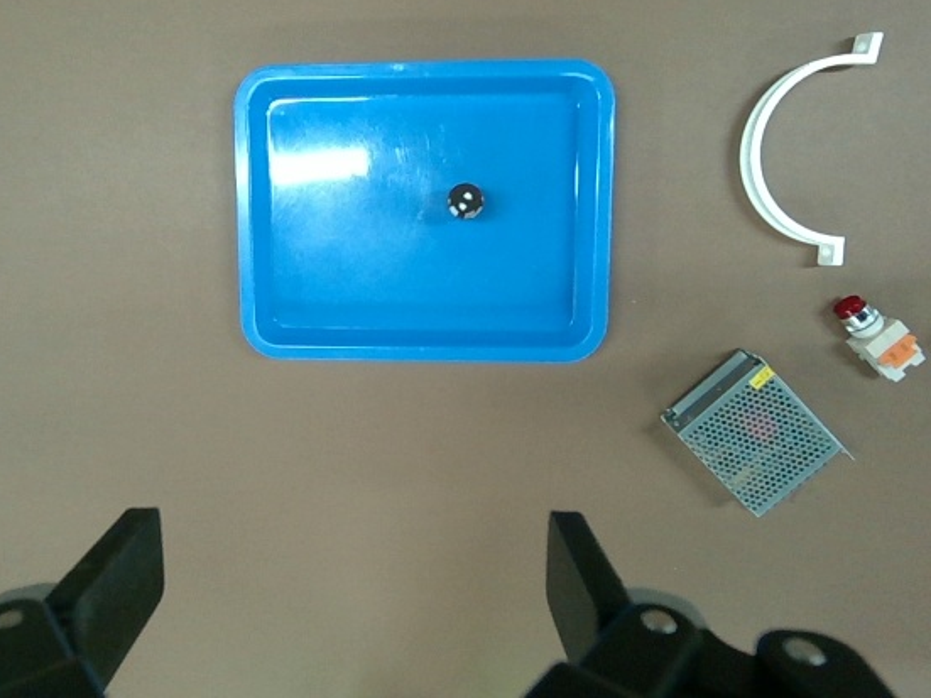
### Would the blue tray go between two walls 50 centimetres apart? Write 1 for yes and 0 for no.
1

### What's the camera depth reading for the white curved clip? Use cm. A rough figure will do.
Maybe 56 centimetres.

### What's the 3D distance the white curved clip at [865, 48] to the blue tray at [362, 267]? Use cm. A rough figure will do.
Somewhere around 48 centimetres.

